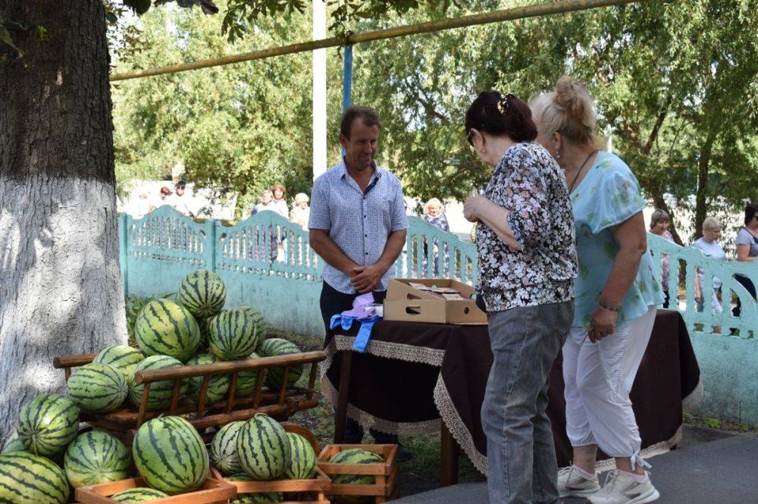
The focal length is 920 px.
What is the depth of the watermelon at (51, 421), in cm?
414.8
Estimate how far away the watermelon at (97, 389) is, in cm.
422.7
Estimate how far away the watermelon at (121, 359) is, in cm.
450.8
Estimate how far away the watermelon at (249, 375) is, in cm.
453.5
